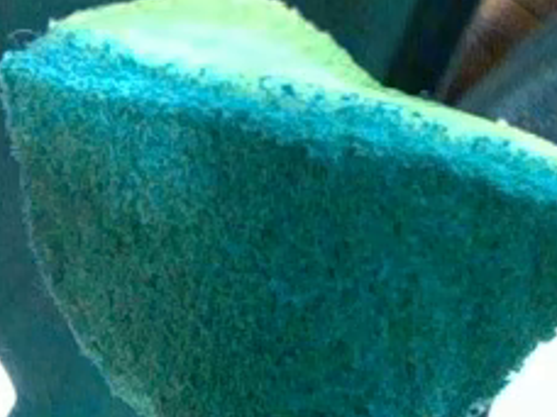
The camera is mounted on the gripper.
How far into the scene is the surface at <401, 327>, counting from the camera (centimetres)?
6.1 centimetres
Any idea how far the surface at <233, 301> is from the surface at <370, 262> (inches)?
0.4 inches
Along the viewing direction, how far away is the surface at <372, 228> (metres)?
0.059 metres
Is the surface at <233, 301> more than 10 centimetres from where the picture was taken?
no
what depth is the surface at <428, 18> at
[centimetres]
24.6 centimetres
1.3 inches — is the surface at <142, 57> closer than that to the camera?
no
